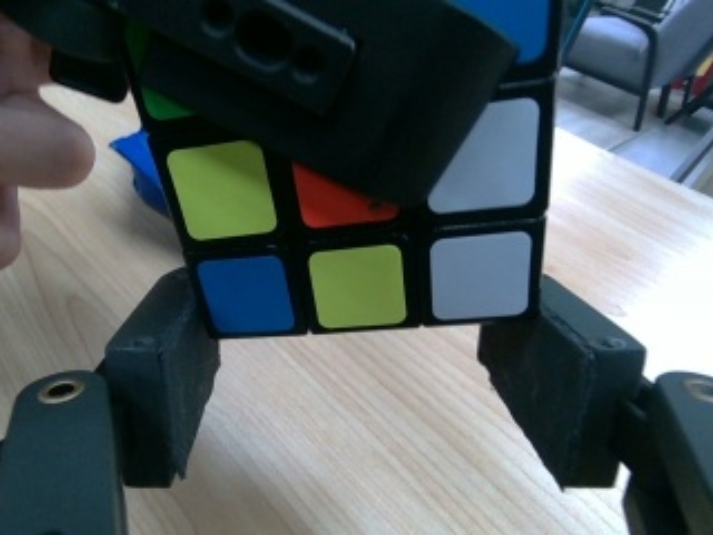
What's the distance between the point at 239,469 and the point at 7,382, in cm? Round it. 8cm
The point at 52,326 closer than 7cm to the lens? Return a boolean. false
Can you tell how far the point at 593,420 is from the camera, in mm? 75mm
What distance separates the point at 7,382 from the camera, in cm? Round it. 15cm
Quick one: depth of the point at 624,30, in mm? 2340mm
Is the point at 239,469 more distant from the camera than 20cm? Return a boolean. false
